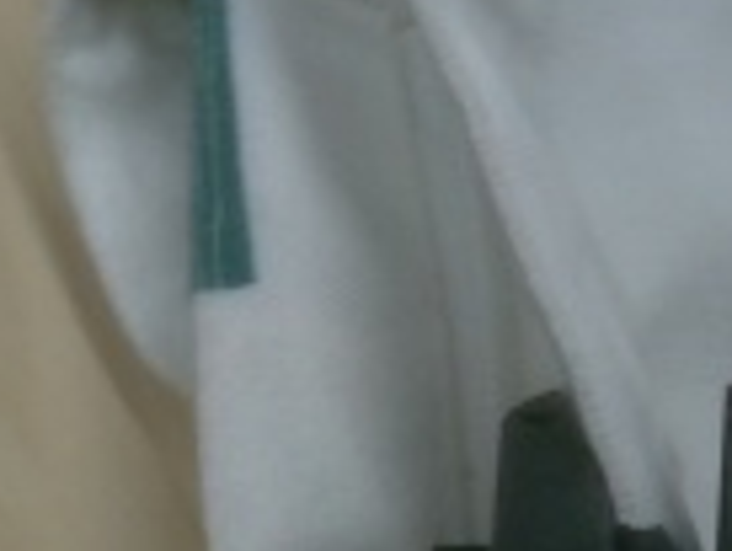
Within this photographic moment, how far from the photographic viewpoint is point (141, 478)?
0.439ft

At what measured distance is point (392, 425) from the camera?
12.2 cm

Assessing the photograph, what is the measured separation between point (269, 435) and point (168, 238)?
31mm

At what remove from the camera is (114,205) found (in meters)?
0.141

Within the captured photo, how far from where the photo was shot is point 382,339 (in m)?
0.126

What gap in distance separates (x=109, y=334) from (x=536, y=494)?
0.229 feet

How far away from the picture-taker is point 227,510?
0.373 feet

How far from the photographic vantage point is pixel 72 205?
0.147 meters

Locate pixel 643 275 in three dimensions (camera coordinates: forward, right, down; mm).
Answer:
(152, 37, 0)

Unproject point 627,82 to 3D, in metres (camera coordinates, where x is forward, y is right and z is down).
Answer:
(0.164, 0.037, -0.027)

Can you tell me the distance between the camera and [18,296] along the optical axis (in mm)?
145

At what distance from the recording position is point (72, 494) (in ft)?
0.440

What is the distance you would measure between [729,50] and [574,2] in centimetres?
2.3

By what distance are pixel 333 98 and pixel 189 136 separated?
0.018 m

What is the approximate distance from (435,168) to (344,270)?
2.0 centimetres

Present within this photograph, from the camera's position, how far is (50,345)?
0.142m

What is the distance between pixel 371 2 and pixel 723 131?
52 mm

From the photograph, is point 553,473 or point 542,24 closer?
point 553,473

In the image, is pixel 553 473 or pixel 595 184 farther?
pixel 595 184

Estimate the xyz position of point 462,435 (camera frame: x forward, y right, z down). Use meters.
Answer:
(0.125, 0.011, 0.017)
